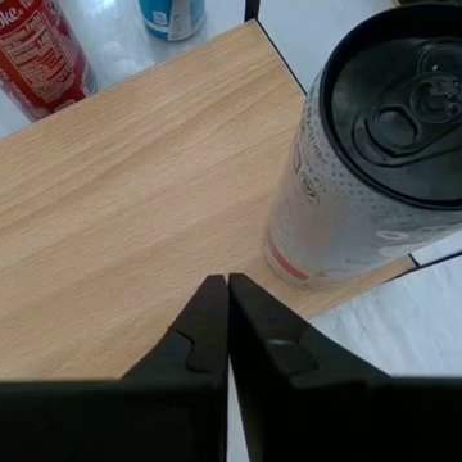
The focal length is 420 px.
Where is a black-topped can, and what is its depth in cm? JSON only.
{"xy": [430, 134], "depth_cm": 10.3}
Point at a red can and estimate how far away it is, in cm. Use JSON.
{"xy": [13, 32], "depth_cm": 22.8}
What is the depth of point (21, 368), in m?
0.247
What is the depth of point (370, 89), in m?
0.108
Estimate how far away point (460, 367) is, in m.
0.264
